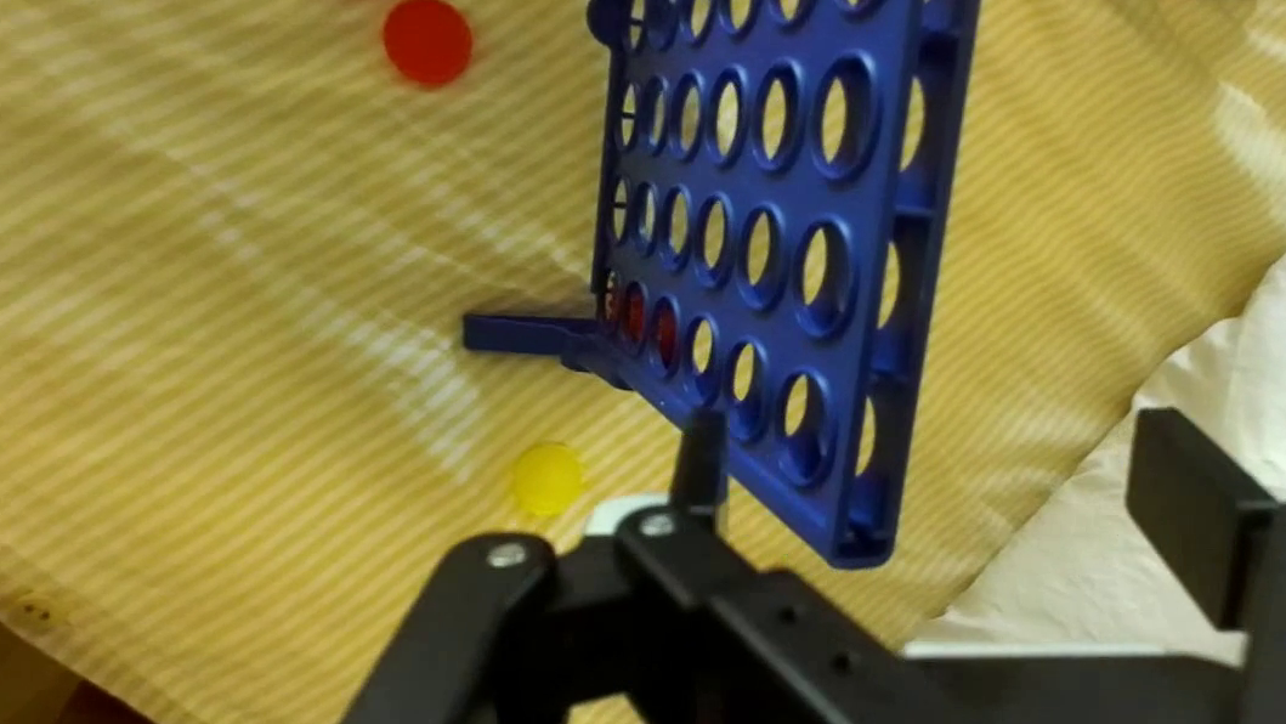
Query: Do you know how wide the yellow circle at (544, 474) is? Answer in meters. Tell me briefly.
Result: The span of the yellow circle at (544, 474) from edge to edge is 0.031 m.
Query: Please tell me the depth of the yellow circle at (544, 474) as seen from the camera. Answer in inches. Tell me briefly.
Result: Along the camera's viewing axis, the yellow circle at (544, 474) is 15.5 in out.
